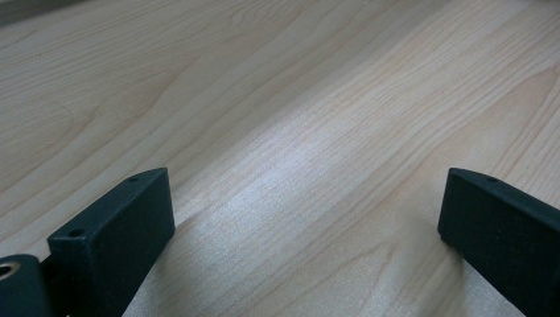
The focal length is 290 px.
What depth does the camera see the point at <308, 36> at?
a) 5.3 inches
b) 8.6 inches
b
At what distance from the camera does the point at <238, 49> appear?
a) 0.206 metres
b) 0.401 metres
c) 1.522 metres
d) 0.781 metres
a
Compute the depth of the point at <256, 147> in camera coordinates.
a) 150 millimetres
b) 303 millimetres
a
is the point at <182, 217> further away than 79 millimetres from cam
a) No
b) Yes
b
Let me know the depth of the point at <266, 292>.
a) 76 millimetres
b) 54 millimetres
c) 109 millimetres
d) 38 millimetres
c
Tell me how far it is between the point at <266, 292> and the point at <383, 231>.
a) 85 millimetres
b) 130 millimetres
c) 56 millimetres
c
